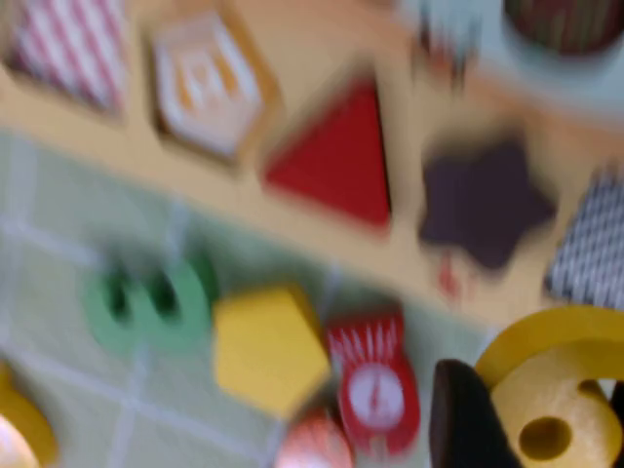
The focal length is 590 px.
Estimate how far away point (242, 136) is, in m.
0.173
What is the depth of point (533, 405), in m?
0.110
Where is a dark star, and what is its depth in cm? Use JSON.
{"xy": [483, 205], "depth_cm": 16.0}
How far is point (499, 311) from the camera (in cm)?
17.1
